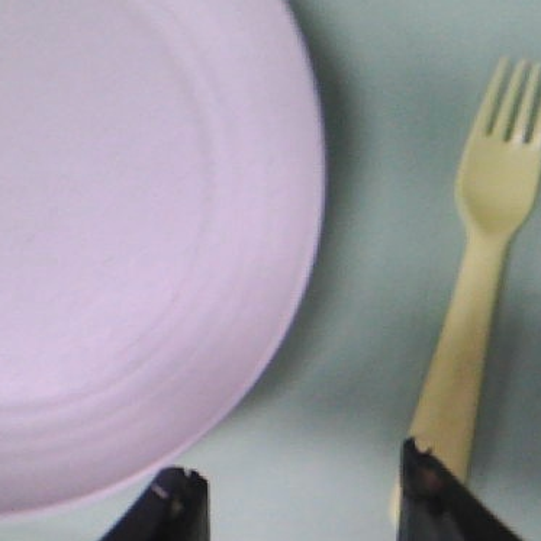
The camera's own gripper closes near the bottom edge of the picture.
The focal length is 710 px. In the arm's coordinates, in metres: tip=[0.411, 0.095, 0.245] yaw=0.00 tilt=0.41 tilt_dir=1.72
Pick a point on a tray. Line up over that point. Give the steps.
Tray: pixel (298, 466)
Where the gripper would land: (323, 431)
Error right in the image ≈ -0.009 m
Error up in the image ≈ -0.012 m
Image right, in the arm's axes = (cos(yaw), sin(yaw)) = (cos(0.00), sin(0.00)) = (1.000, 0.000)
Image up, in the arm's axes = (-sin(yaw), cos(yaw)) = (0.000, 1.000)
Move = error right × image right + error up × image up = -0.009 × (1.000, 0.000) + (-0.012) × (0.000, 1.000) = (-0.009, -0.012) m
Target = tip + move = (0.411, 0.095) + (-0.009, -0.012) = (0.402, 0.083) m
Length of the move = √((-0.009)² + (-0.012)²) = 0.015 m
Lined up before the move (within 0.02 m)? 0.015 < 0.02, so yes
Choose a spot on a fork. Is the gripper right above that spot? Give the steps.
Fork: pixel (508, 141)
Where the gripper would land: (323, 431)
Error right in the image ≈ 0.063 m
Error up in the image ≈ 0.094 m
Image right, in the arm's axes = (cos(yaw), sin(yaw)) = (cos(0.00), sin(0.00)) = (1.000, 0.000)
Image up, in the arm's axes = (-sin(yaw), cos(yaw)) = (0.000, 1.000)
Move = error right × image right + error up × image up = 0.063 × (1.000, 0.000) + 0.094 × (0.000, 1.000) = (0.063, 0.094) m
Target = tip + move = (0.411, 0.095) + (0.063, 0.094) = (0.474, 0.189) m
Length of the move = √(0.063² + 0.094²) = 0.113 m
Lined up (within 0.02 m)? 0.113 ≥ 0.02, so no
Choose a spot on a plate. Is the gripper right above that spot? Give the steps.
Plate: pixel (76, 176)
Where the gripper would land: (323, 431)
Error right in the image ≈ -0.081 m
Error up in the image ≈ 0.087 m
Image right, in the arm's axes = (cos(yaw), sin(yaw)) = (cos(0.00), sin(0.00)) = (1.000, 0.000)
Image up, in the arm's axes = (-sin(yaw), cos(yaw)) = (0.000, 1.000)
Move = error right × image right + error up × image up = -0.081 × (1.000, 0.000) + 0.087 × (0.000, 1.000) = (-0.081, 0.087) m
Target = tip + move = (0.411, 0.095) + (-0.081, 0.087) = (0.330, 0.182) m
Length of the move = √((-0.081)² + 0.087²) = 0.119 m
Lined up (within 0.02 m)? 0.119 ≥ 0.02, so no
